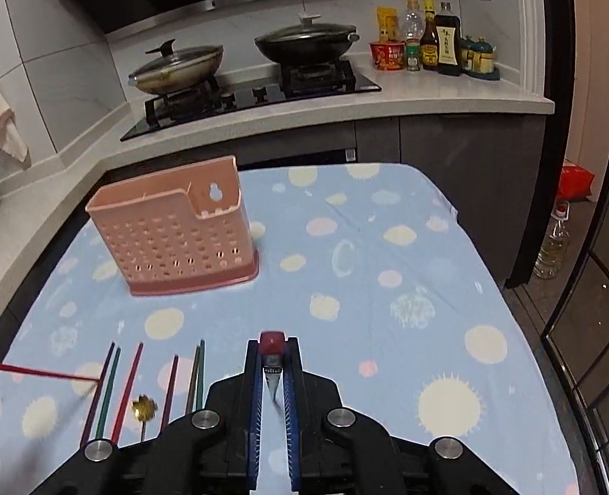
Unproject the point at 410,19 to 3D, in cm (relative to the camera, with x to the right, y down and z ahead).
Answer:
(42.0, -86.5, 106.5)

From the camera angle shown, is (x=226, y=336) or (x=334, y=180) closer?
(x=226, y=336)

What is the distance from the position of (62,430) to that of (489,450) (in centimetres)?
42.8

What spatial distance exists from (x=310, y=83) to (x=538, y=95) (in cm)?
72.3

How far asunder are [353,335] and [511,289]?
1.253 meters

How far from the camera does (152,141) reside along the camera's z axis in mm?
804

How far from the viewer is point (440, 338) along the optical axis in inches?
13.07

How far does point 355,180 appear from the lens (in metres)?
0.593

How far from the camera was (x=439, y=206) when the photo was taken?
0.519m

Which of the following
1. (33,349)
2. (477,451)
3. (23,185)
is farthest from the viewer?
(23,185)

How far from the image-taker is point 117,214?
35.1 cm

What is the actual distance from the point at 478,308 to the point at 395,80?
0.855 metres

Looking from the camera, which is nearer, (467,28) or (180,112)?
(180,112)

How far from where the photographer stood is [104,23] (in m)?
0.937

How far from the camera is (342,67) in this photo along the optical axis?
0.957 m

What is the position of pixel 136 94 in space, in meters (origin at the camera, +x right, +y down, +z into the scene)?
(-0.684, -0.653, 1.224)

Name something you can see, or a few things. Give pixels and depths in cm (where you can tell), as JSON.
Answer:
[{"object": "red cap", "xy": [273, 339]}, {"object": "small gold spoon", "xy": [144, 407], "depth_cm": 28.9}]

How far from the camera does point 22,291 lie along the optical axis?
18.61 inches
